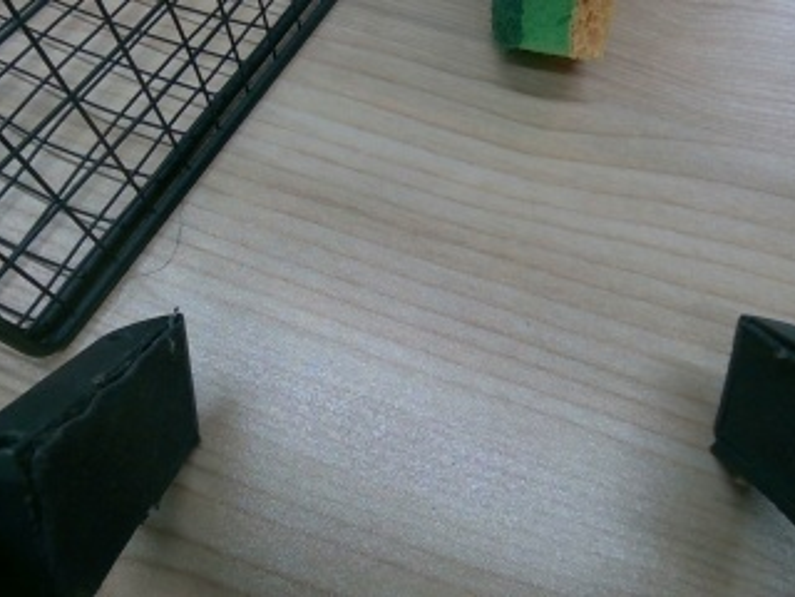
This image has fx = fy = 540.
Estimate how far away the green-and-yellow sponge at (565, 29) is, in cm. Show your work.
Real size ≈ 2.4 cm
Opposite edges: (495, 29), (604, 29)
Apparent size = 604 - 495 = 109 px
Distance from the camera = focal length × real size / apparent size = 540 × 2.4 / 109 = 11.9 cm
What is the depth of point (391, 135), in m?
0.126
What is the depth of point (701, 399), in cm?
9.7
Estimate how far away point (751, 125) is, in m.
0.127
